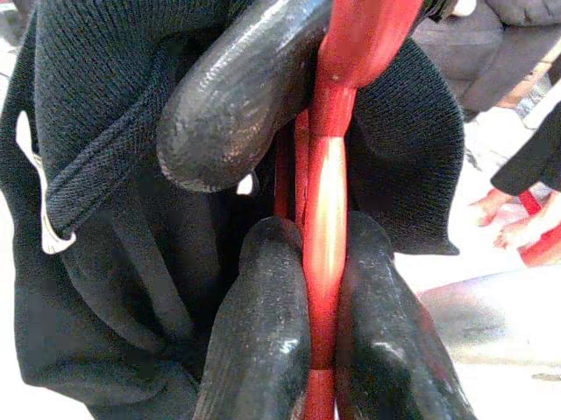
Checking: how far is pixel (291, 277) from my camera right now?
Answer: About 6.7cm.
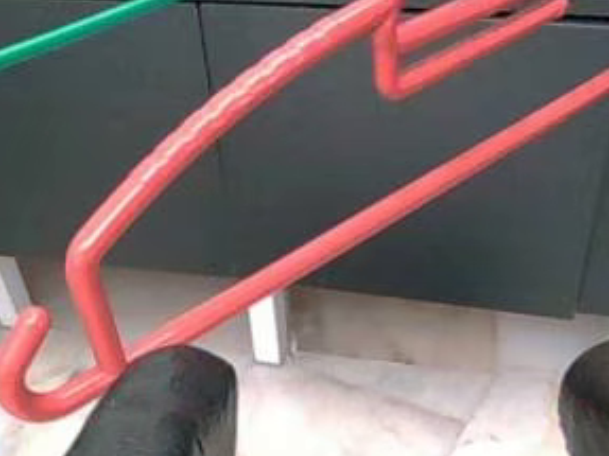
Checking: how far is pixel (124, 423) from my camera right now?
Answer: About 7.6cm.
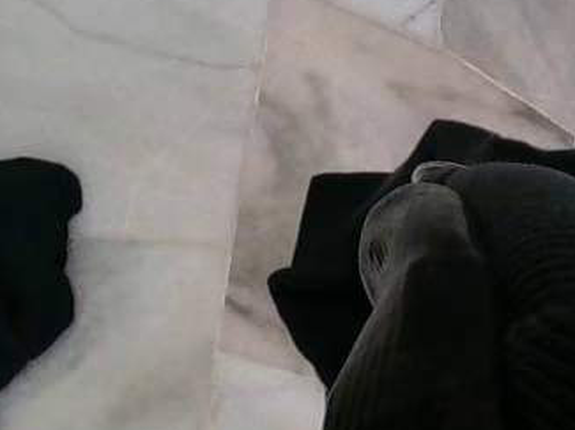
Checking: how far is pixel (305, 71) from my camera right now?
Answer: About 72.3cm.
